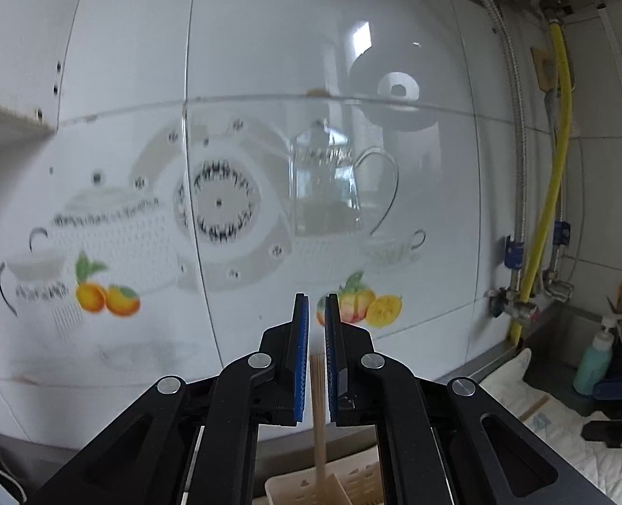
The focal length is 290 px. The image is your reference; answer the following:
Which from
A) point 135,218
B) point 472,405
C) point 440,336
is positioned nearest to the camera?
point 472,405

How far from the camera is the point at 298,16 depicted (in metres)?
0.21

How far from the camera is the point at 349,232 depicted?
0.27m

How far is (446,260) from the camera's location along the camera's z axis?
0.33 meters

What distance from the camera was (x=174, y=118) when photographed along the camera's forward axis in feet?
0.66

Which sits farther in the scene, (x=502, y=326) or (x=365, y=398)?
(x=502, y=326)

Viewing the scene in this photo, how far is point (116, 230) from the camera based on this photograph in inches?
8.04

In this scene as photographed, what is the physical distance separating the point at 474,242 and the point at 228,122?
0.32 m

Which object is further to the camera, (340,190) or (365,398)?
(340,190)

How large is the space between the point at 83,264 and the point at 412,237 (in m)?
0.32

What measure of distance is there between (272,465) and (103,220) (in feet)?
1.03

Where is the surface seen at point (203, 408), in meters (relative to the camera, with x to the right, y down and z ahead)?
(-0.030, 0.044, 0.071)

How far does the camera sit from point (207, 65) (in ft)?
0.66

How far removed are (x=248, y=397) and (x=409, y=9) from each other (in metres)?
0.39

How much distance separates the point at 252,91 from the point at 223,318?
19.9 centimetres

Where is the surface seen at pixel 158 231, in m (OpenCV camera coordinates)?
(-0.124, -0.015, 0.217)

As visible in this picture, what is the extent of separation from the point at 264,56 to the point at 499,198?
34.5 centimetres

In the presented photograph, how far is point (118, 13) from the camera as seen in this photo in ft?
0.51

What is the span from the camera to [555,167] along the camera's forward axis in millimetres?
289

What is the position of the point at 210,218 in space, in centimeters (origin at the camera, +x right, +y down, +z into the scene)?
(-8.2, -2.7, 23.0)

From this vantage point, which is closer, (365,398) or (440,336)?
(365,398)

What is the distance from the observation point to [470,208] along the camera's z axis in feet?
1.06

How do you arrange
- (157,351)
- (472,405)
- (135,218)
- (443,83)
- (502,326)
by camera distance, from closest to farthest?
(472,405), (135,218), (157,351), (443,83), (502,326)
